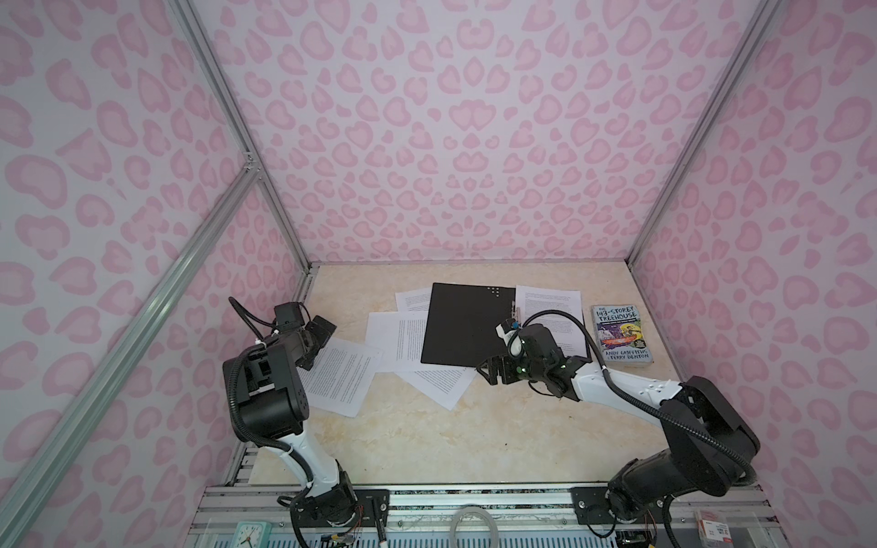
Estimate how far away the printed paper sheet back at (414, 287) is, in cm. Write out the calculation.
Edge pixels: (398, 287), (431, 287)
Physical size ≈ 11.3 cm
Size in the image = 431 - 398 = 33 px
Focal length ≈ 340 px
Distance = focal length × physical size / size in the image = 340 × 11.3 / 33 = 116.4 cm
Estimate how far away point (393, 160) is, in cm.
97.8
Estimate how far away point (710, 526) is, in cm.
70.5
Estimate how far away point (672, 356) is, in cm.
104.1
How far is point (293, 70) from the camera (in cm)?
80.6
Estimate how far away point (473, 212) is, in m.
1.112
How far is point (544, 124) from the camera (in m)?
0.905
